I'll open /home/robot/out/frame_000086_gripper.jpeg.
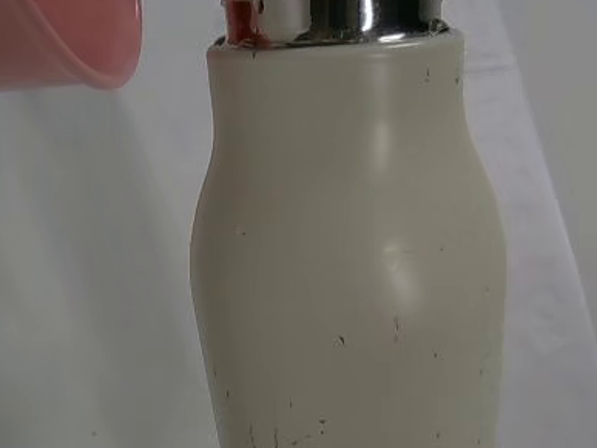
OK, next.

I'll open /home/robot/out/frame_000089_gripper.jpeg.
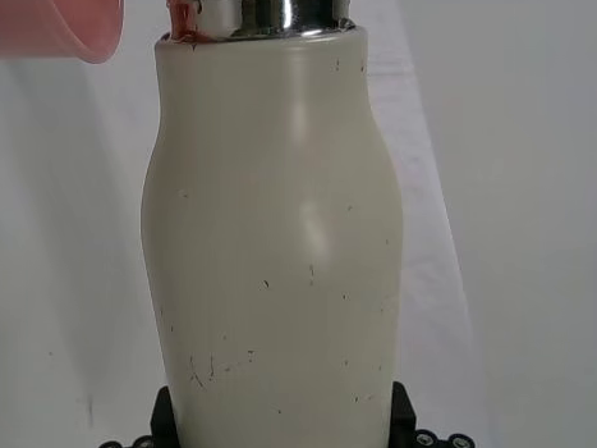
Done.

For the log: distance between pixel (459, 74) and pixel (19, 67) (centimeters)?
53.7 centimeters

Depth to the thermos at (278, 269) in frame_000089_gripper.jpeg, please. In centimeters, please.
10.6 centimeters

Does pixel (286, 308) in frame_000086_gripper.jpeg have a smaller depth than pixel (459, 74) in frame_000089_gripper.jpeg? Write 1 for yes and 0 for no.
1

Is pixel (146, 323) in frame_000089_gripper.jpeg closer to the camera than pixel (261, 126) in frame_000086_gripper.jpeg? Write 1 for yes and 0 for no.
0

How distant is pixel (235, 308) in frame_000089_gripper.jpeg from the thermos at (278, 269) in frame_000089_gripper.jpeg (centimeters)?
1.4 centimeters

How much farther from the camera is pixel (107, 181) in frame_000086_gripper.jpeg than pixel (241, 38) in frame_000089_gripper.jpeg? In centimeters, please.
22.0 centimeters

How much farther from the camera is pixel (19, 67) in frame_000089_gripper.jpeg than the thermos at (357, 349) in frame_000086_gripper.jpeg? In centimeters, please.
13.0 centimeters

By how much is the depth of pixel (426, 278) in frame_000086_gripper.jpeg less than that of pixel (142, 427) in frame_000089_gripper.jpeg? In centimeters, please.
26.3 centimeters

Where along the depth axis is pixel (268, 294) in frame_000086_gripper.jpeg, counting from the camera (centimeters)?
10.8 centimeters

